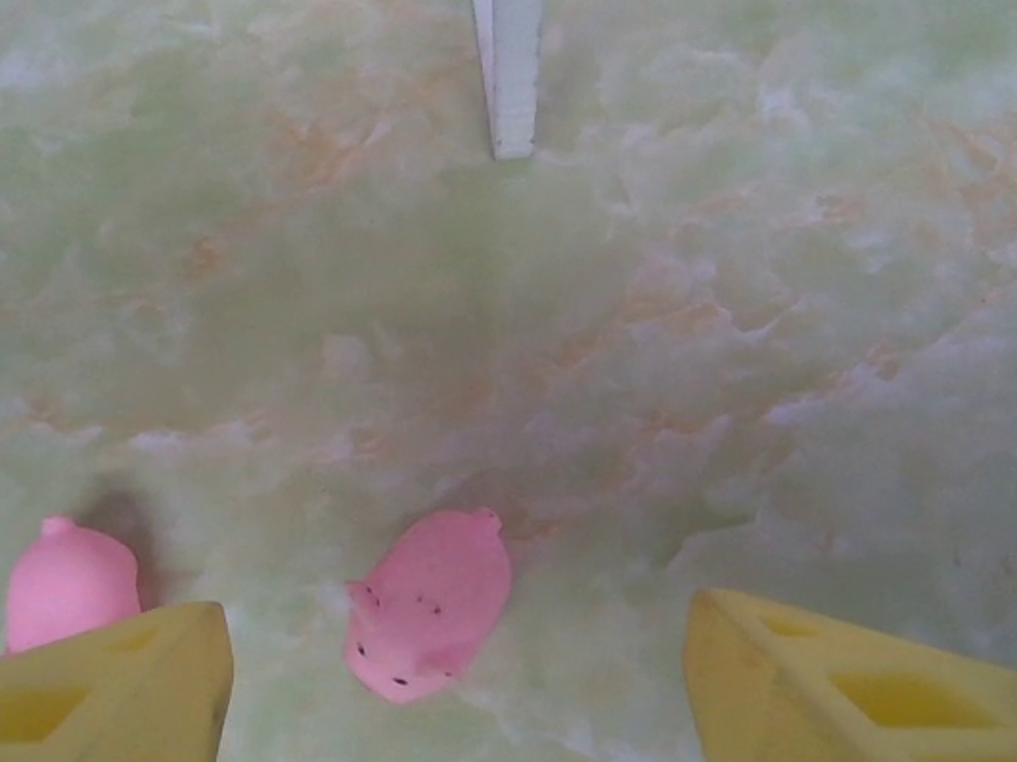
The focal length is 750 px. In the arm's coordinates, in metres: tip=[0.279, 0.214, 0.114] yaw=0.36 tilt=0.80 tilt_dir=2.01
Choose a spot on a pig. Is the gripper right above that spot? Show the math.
Pig: pixel (429, 604)
Going straight down, the gripper lands at: (489, 629)
Gap right in the picture: about -0.013 m
Gap up in the picture: about 0.006 m
Picture right, in the arm's axes = (cos(yaw), sin(yaw)) = (cos(0.36), sin(0.36)) = (0.936, 0.352)
Picture up, in the arm's axes = (-sin(yaw), cos(yaw)) = (-0.352, 0.936)
Move = gap right * picture right + gap up * picture up = -0.013 * (0.936, 0.352) + 0.006 * (-0.352, 0.936) = (-0.014, 0.001) m
Target = tip + move = (0.279, 0.214) + (-0.014, 0.001) = (0.265, 0.215) m
Length of the move = sqrt((-0.014)^2 + 0.001^2) = 0.014 m
Lined up (within 0.02 m)? 0.014 < 0.02, so yes
